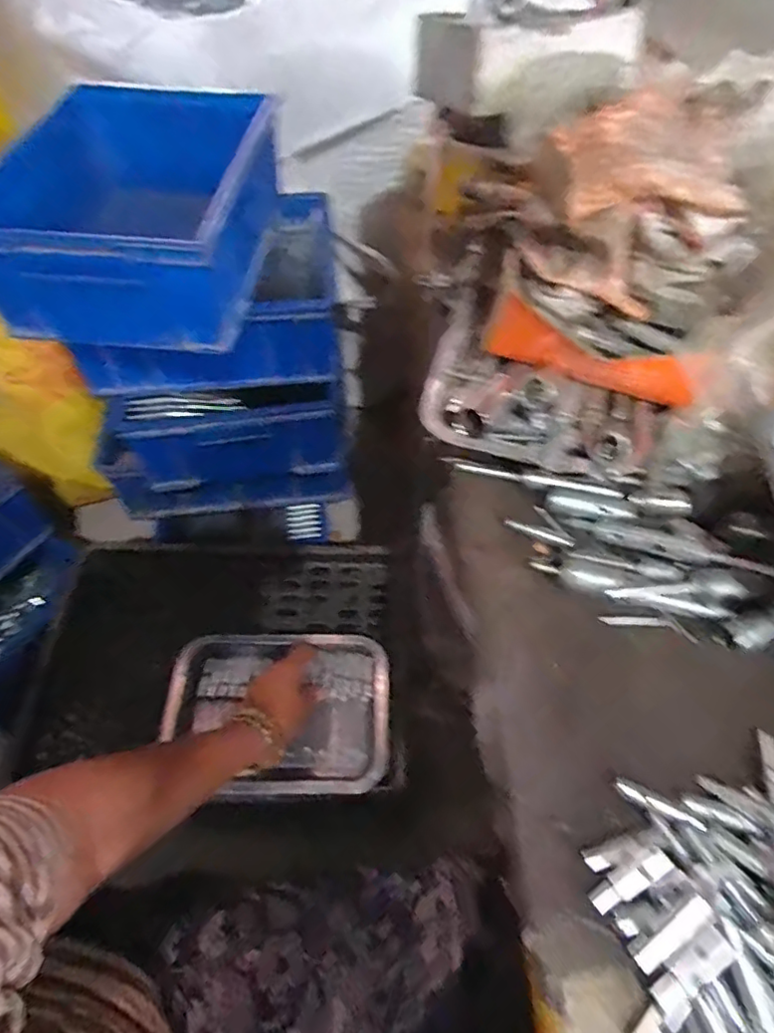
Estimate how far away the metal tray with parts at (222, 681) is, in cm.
71.1
